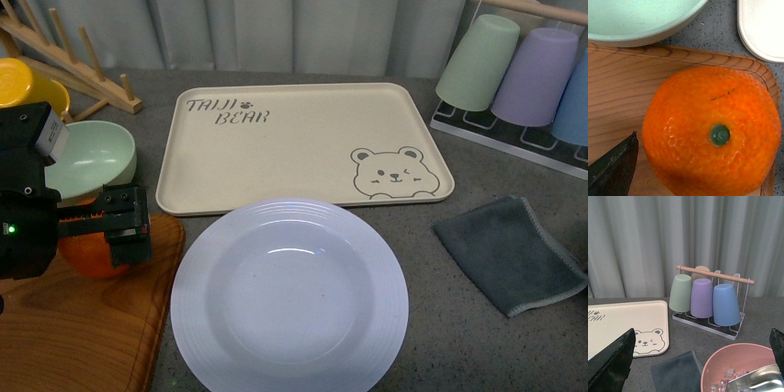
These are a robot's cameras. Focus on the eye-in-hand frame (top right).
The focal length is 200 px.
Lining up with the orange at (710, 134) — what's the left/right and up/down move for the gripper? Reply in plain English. Go 6 millimetres left and 18 millimetres up.
